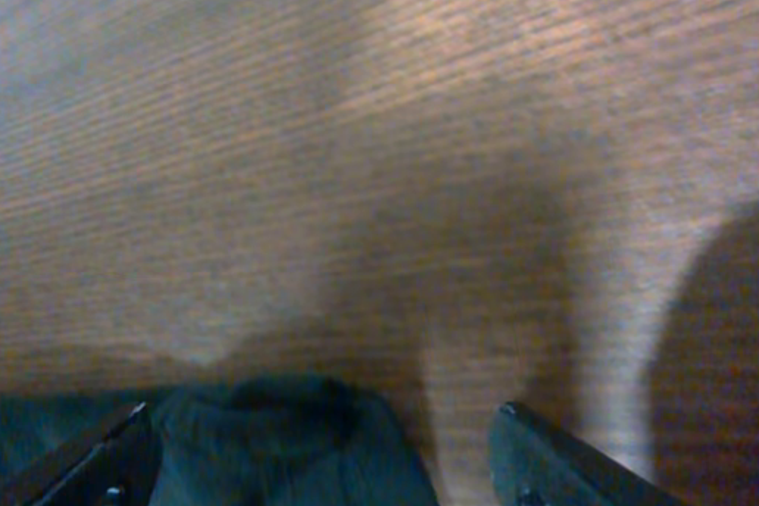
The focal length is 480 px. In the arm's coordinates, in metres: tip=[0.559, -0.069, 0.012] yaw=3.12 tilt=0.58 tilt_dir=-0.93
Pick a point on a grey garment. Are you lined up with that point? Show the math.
Grey garment: pixel (284, 446)
Where the gripper would land: (344, 407)
Error right in the picture ~ -0.014 m
Error up in the picture ~ -0.009 m
Picture right, in the arm's axes = (cos(yaw), sin(yaw)) = (cos(3.12), sin(3.12)) = (-1.000, 0.022)
Picture up, in the arm's axes = (-sin(yaw), cos(yaw)) = (-0.022, -1.000)
Move = error right * picture right + error up * picture up = -0.014 * (-1.000, 0.022) + (-0.009) * (-0.022, -1.000) = (0.014, 0.009) m
Goal = tip + move = (0.559, -0.069) + (0.014, 0.009) = (0.573, -0.060) m
Distance to move = sqrt(0.014**2 + 0.009**2) = 0.017 m
Lined up (within 0.02 m)? 0.017 < 0.02, so yes
